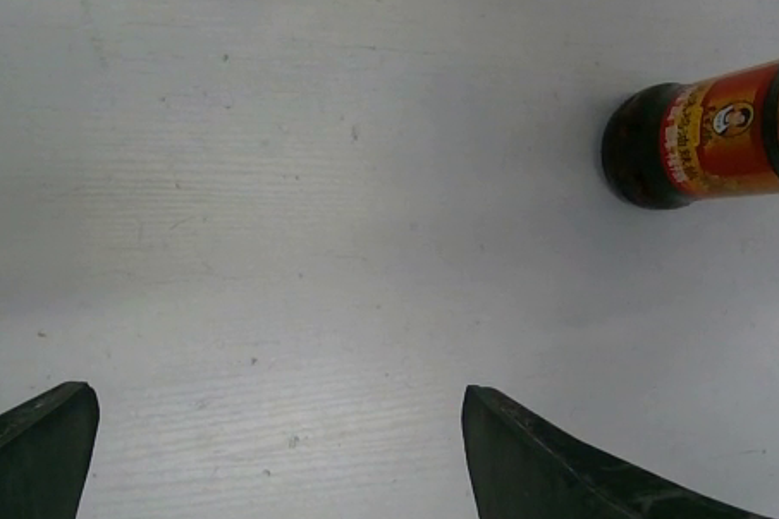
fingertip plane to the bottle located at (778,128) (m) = 0.15
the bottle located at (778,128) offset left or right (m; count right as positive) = 0.20
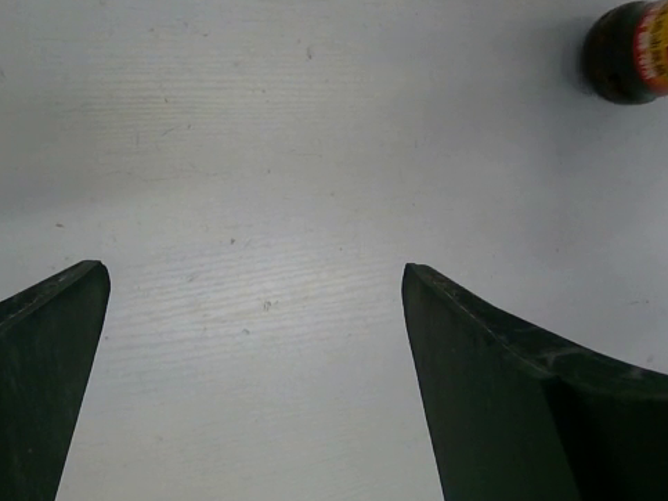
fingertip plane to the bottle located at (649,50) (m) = 0.20
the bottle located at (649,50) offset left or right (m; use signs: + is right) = 0.23
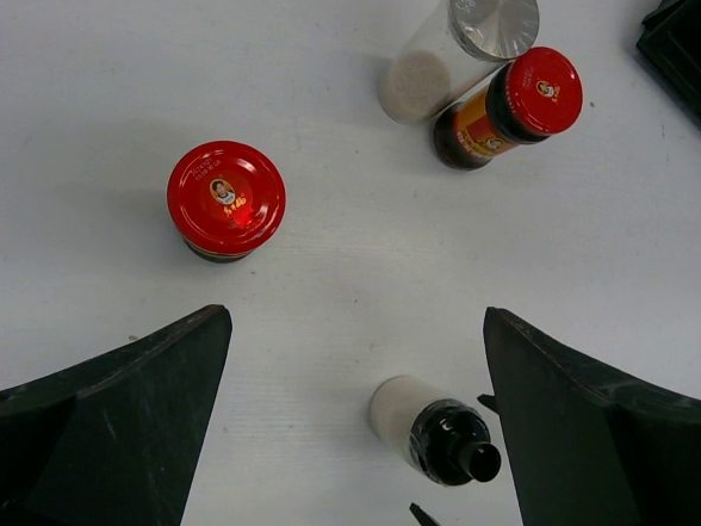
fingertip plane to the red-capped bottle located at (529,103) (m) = 0.23
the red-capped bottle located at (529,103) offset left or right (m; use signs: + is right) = 0.12
